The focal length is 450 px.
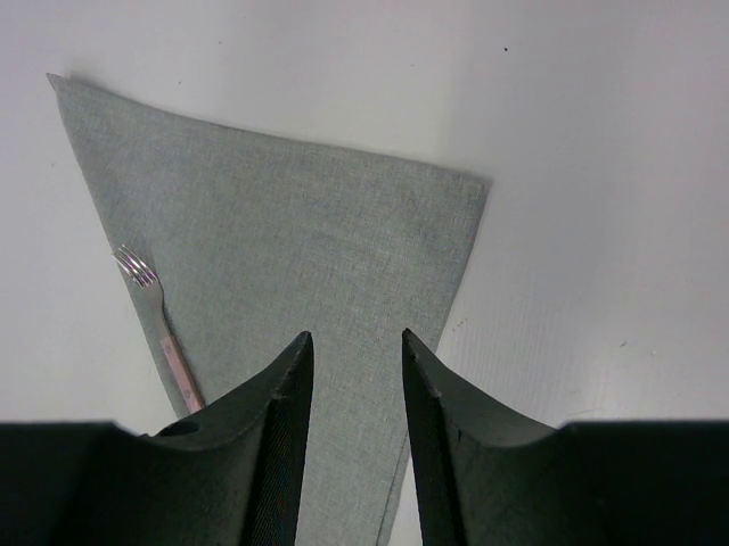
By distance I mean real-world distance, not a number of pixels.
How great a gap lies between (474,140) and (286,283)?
0.190m

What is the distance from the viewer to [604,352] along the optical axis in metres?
0.290

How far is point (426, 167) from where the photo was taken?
335 millimetres

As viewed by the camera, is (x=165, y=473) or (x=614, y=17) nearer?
(x=165, y=473)

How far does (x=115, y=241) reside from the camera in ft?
1.510

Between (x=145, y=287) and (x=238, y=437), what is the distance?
42.7 cm

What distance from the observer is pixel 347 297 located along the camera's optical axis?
0.360 meters

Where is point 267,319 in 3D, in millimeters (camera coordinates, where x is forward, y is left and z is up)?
(388, 83, -39)

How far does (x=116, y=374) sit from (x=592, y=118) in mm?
488

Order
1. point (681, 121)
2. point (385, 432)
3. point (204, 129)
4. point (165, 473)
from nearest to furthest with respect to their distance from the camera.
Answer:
point (165, 473), point (681, 121), point (385, 432), point (204, 129)

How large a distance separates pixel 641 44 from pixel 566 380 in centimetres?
22.5

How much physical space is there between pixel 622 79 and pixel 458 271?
165 mm

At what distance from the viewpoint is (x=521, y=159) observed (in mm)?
311

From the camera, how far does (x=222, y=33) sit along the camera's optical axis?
1.358ft

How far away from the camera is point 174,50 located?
17.18 inches

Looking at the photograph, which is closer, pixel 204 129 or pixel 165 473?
pixel 165 473

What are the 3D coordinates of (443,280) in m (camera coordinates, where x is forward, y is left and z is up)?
(0.330, -0.060, -0.005)

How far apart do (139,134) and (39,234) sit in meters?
0.186

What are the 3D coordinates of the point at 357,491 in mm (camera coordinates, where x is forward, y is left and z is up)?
(355, 4, -175)

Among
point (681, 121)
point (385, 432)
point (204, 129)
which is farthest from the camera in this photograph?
point (204, 129)

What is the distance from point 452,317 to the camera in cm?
32.8

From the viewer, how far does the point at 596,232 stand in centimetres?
29.3

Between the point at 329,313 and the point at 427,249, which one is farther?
the point at 329,313
